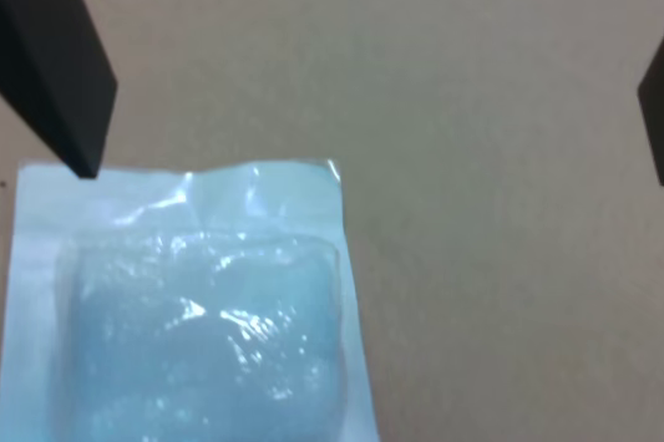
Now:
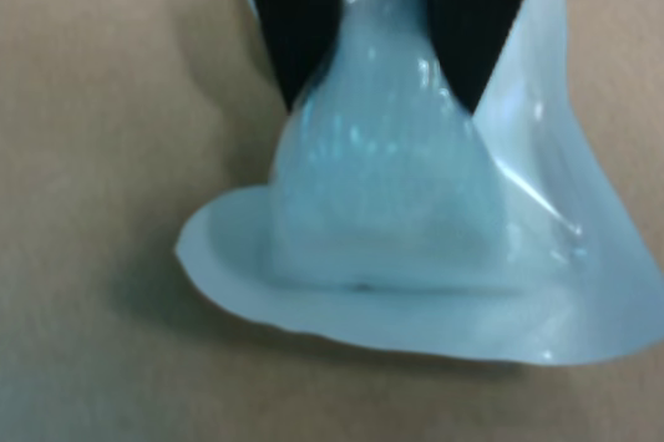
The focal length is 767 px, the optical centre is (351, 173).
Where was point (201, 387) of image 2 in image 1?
out of view
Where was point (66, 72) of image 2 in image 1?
out of view
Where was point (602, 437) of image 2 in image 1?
out of view
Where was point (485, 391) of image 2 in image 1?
out of view
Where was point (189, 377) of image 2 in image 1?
out of view
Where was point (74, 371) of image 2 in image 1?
out of view
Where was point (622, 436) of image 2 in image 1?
out of view
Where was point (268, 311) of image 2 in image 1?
out of view
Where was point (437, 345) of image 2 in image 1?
out of view
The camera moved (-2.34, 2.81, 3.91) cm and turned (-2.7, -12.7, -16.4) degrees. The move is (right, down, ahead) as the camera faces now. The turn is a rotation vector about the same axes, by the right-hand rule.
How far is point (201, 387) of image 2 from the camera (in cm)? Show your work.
In image 1: out of view, so can't triangulate
Depth ≈ 10.8 cm
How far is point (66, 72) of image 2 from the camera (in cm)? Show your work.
In image 1: out of view, so can't triangulate
Depth ≈ 13.0 cm
